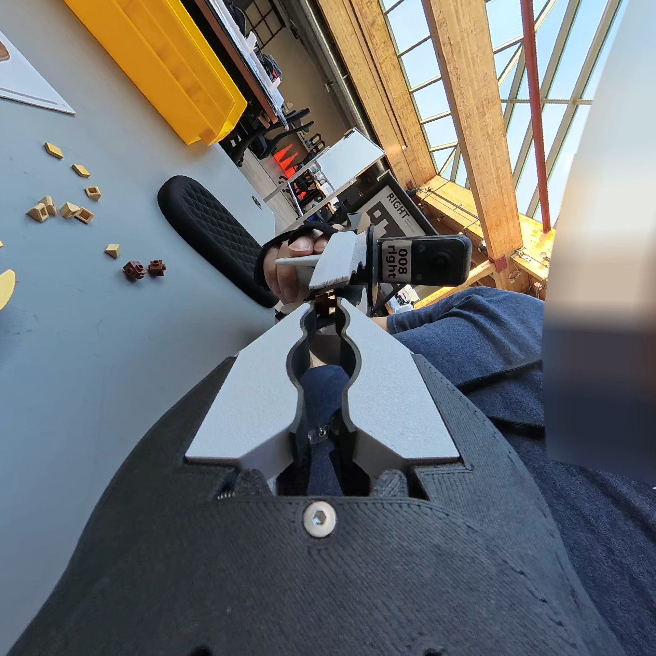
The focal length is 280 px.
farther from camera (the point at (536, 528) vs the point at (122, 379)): the point at (122, 379)
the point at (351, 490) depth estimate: 201 mm
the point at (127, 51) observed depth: 363 mm
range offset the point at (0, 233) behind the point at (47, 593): 46 mm
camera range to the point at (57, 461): 114 mm
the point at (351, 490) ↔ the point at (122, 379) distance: 167 mm
